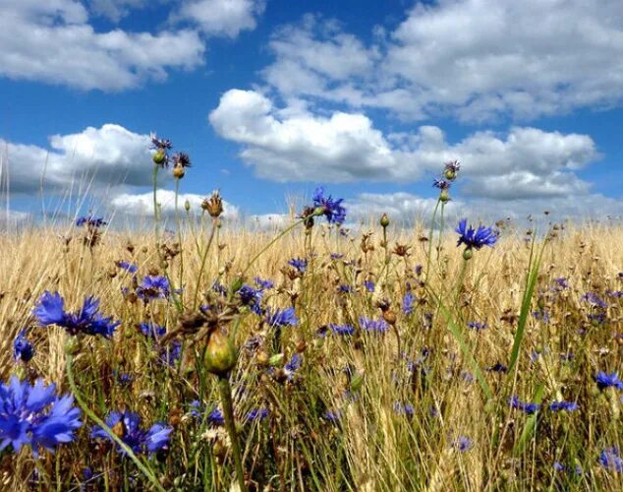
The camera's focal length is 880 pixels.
What distance separates the green seed pod @ [220, 354] from the camera? Round it. Say it as you would aloud. twenty-nine centimetres
Which is farther out, the surface at [272, 420] or the blue cornflower @ [74, 320]? the surface at [272, 420]
Please estimate how far the blue cornflower @ [74, 320] lies from the green seed pod @ [220, 354]. Round it. Say it as you would aloud. thirteen centimetres
The surface at [3, 322] is how far from the camera? Round it. Say it as you would aloud. forty-seven centimetres
